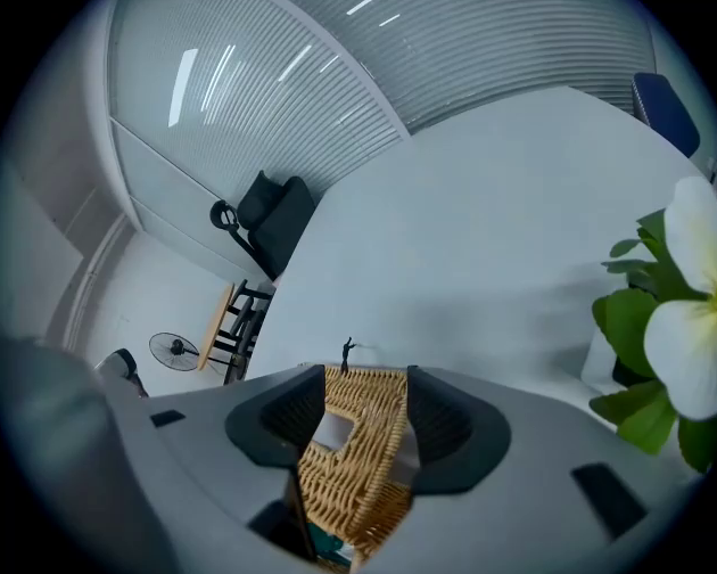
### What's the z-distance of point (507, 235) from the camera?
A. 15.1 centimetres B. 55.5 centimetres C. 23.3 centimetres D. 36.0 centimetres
A. 15.1 centimetres

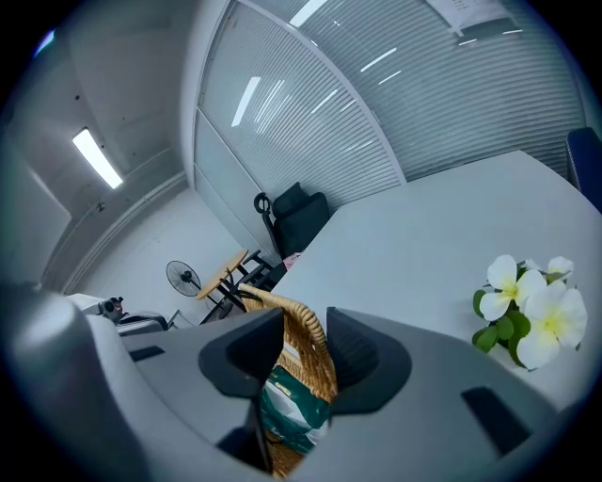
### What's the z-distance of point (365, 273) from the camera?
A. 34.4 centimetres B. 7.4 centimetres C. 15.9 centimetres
A. 34.4 centimetres

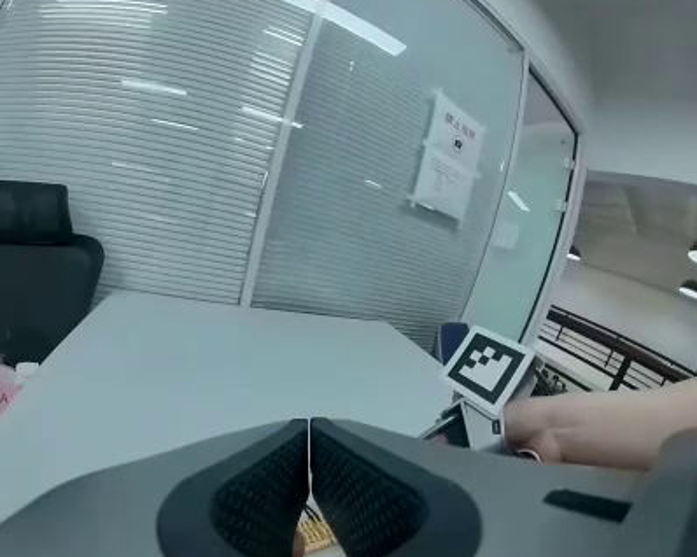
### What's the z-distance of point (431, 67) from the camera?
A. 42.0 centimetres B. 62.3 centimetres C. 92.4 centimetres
C. 92.4 centimetres

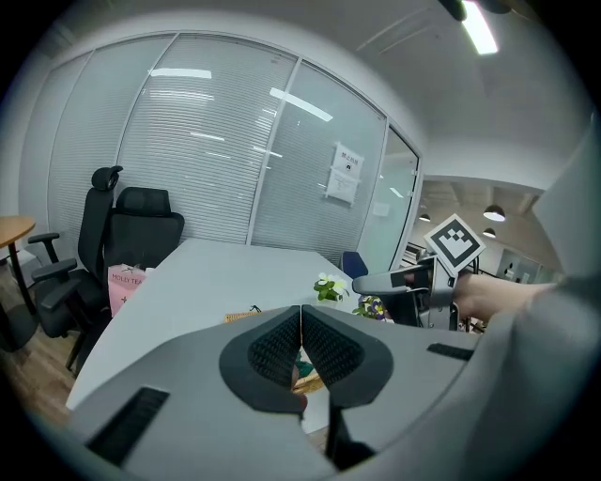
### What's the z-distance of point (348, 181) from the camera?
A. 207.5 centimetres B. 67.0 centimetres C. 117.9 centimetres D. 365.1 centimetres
C. 117.9 centimetres

